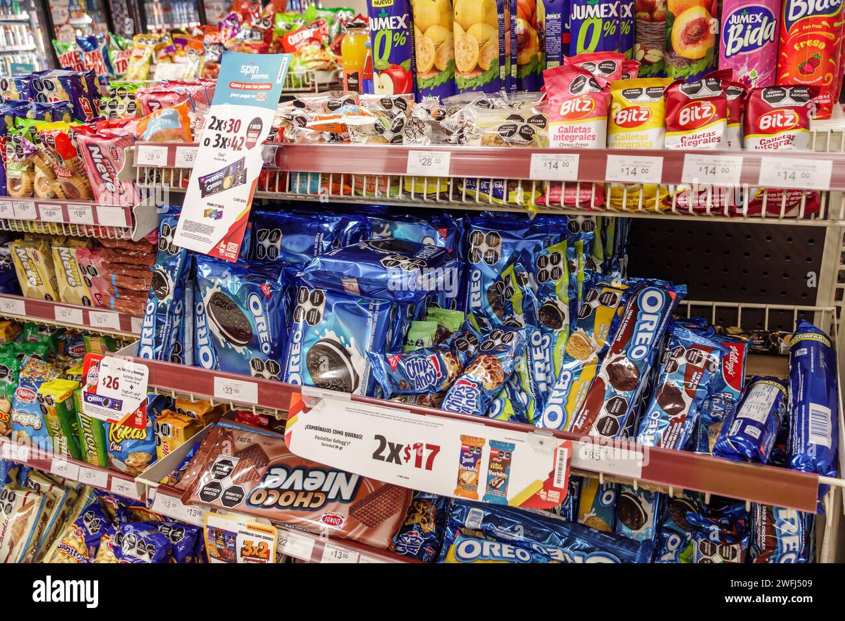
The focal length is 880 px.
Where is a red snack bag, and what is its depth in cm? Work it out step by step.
Pixel: (780, 134)
Opposite edges: (780, 86), (780, 215)
Size in pixels = 215 - 86 = 129 px
Actual size ≈ 16.9 cm
Depth = focal length × actual size / size in pixels = 880 × 16.9 / 129 = 115.3 cm
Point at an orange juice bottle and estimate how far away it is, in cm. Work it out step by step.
Pixel: (354, 54)
Opposite edges: (351, 90), (357, 19)
Size in pixels = √((357 - 351)² + (90 - 19)²) = 71 px
Actual size ≈ 14.6 cm
Depth = focal length × actual size / size in pixels = 880 × 14.6 / 71 = 181.0 cm
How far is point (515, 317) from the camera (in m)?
1.490
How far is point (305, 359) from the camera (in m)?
1.455
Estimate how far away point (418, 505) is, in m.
1.588
